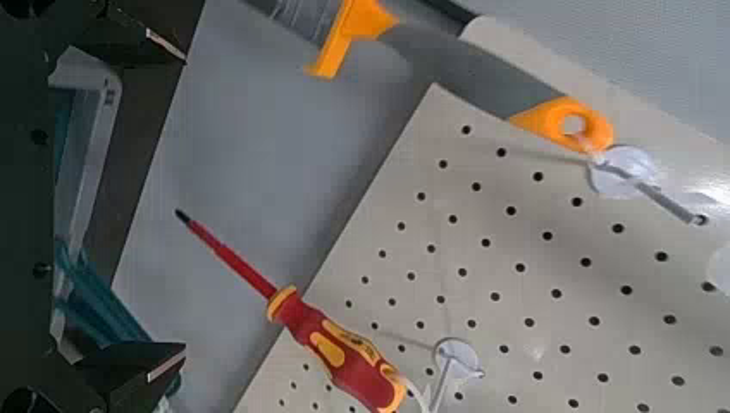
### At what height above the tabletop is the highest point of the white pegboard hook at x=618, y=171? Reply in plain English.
It reaches 2.9 centimetres.

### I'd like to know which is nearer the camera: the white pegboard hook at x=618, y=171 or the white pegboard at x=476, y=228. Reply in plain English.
The white pegboard hook is closer to the camera.

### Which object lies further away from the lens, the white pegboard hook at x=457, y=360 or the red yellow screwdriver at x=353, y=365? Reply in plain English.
It would be the white pegboard hook.

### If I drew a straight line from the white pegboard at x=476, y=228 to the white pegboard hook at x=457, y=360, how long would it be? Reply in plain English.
Close to 10.7 centimetres.

